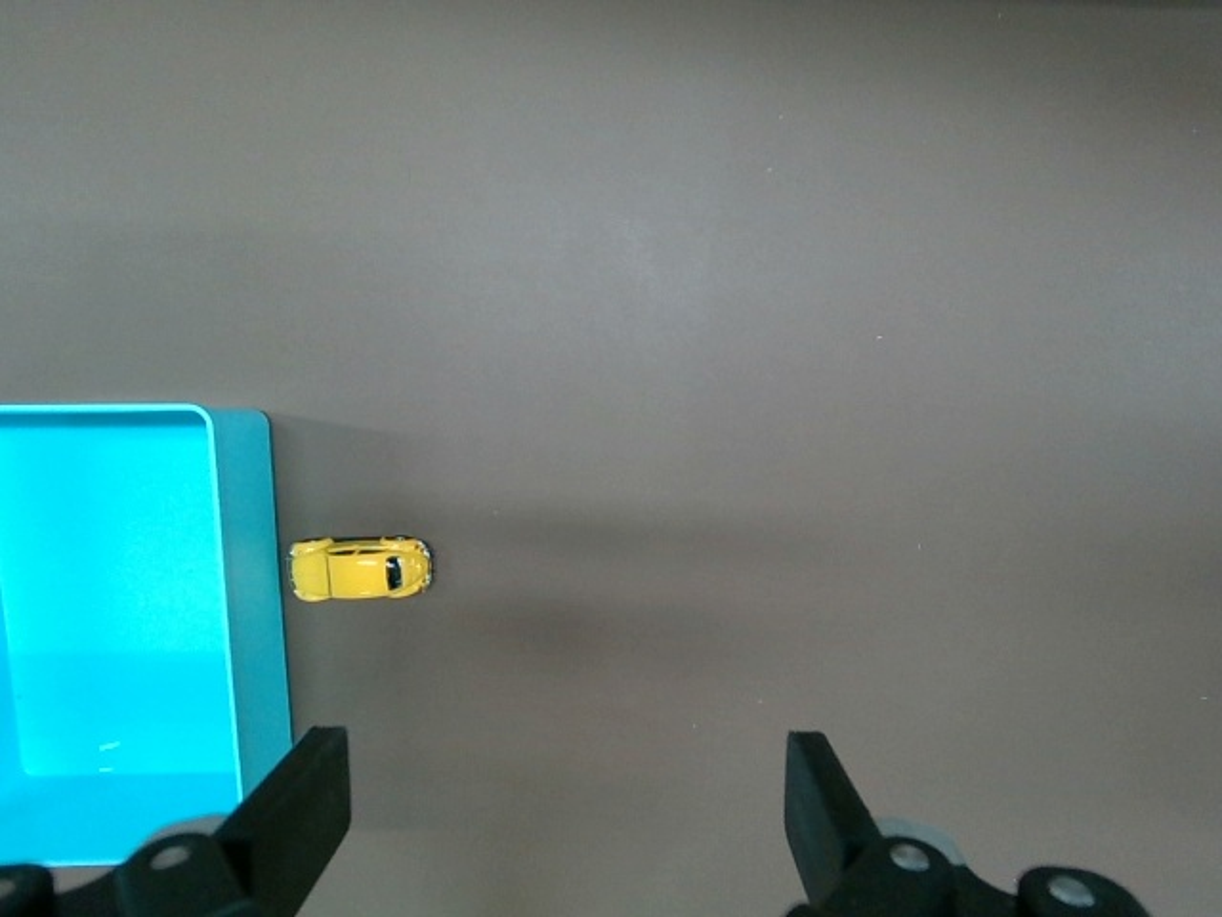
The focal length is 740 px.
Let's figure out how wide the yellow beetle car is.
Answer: approx. 0.044 metres
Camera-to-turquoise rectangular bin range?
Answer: approx. 0.594 metres
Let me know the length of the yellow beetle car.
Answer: approx. 0.106 metres
